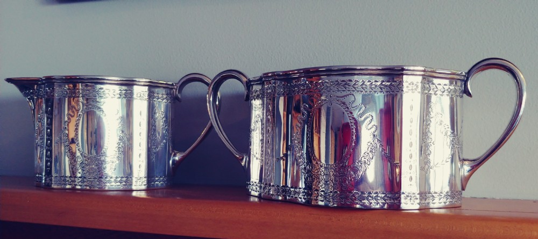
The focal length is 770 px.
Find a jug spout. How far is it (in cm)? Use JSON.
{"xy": [26, 88], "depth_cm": 51.1}
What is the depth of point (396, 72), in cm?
40.5
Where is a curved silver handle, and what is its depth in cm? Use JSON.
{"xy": [513, 121], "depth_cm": 41.8}
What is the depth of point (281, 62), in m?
0.524
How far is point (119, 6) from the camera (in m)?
0.579
